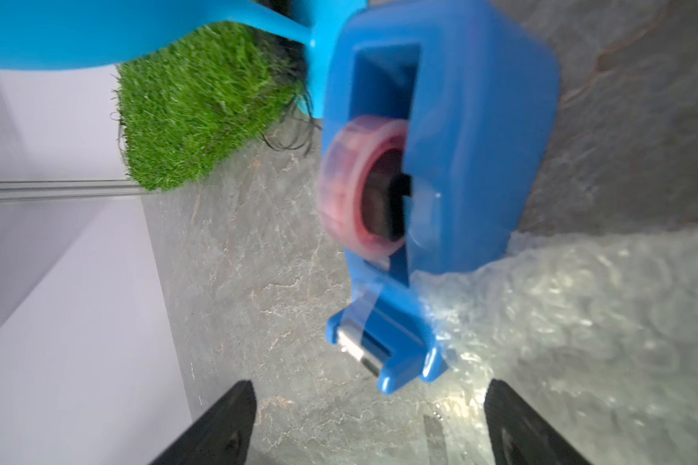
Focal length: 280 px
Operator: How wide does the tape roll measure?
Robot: About 0.022 m.
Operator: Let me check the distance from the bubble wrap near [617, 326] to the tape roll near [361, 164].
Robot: About 0.089 m.
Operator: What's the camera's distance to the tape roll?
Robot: About 0.073 m.
